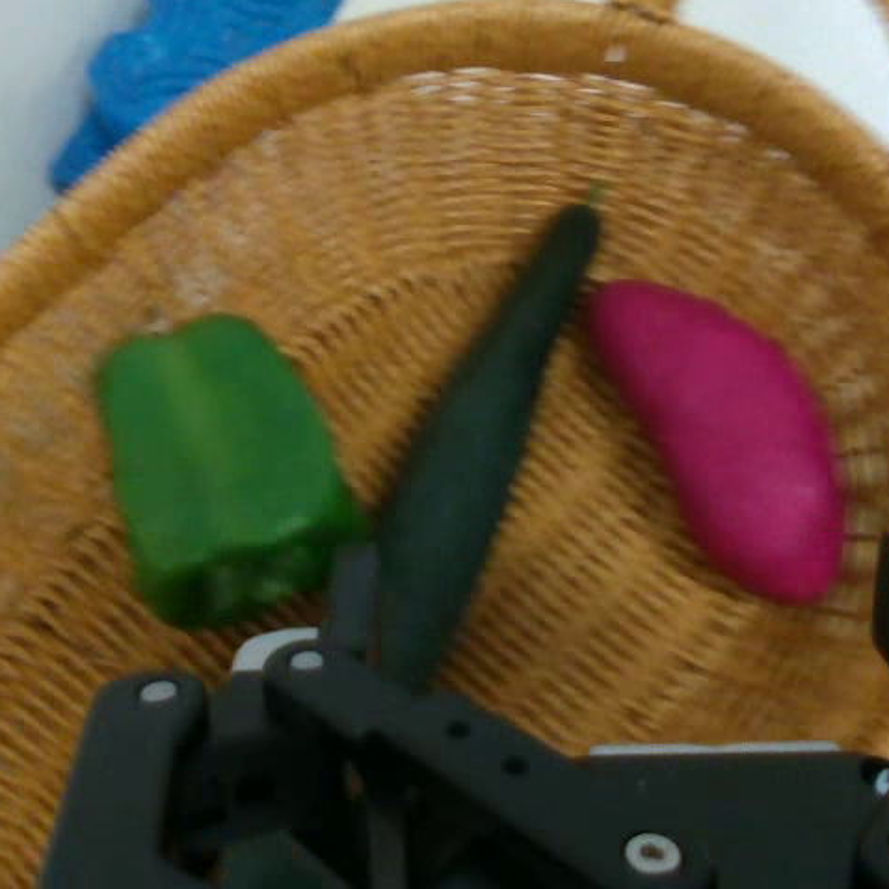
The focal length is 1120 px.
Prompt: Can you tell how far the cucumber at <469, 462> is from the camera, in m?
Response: 0.314 m

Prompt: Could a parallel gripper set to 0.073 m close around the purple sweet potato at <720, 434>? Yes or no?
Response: Yes

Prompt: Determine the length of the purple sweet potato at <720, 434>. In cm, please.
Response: 10.1 cm

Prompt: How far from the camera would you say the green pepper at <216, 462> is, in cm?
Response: 29.0 cm

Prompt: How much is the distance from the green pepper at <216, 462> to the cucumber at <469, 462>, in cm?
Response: 7.0 cm

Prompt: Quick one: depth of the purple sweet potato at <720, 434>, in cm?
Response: 30.2 cm

